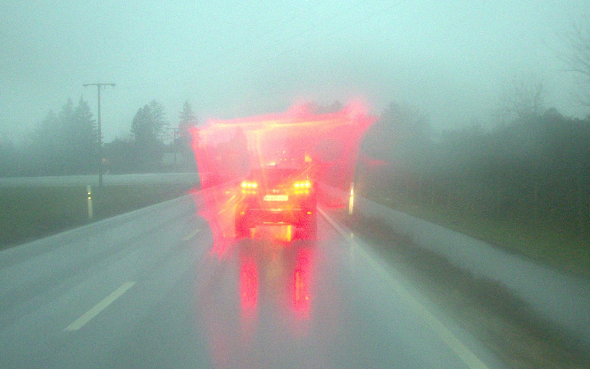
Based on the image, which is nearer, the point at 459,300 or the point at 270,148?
the point at 459,300

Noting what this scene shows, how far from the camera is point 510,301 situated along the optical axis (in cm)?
1249

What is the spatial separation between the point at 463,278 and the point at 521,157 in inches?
849

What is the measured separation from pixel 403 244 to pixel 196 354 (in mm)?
14073

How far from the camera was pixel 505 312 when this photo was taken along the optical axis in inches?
473

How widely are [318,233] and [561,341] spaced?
11676 millimetres

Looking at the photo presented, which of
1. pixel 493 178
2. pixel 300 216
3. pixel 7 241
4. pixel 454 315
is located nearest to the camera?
pixel 454 315

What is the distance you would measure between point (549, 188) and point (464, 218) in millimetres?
4060

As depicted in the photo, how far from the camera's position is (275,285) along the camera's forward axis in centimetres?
2142

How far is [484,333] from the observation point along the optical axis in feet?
32.7

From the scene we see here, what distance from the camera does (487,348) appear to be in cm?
919

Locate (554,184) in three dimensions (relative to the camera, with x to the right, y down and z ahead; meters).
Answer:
(7.56, 0.10, 30.40)

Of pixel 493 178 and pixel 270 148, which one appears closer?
pixel 270 148

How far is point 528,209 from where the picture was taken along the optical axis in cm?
3186

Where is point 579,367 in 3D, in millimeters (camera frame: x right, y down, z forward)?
(2349, 1519, 8631)

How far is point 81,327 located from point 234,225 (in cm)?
1166

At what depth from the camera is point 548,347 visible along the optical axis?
9.81m

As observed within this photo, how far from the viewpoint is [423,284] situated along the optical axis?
14.4 metres

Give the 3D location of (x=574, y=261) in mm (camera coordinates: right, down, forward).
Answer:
(5146, 1467, 19226)

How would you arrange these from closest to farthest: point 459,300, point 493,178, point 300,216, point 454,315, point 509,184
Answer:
point 454,315
point 459,300
point 300,216
point 509,184
point 493,178

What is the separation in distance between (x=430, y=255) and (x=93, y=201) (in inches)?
703

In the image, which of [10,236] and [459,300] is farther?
[10,236]

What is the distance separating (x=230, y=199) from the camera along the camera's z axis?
70.3ft
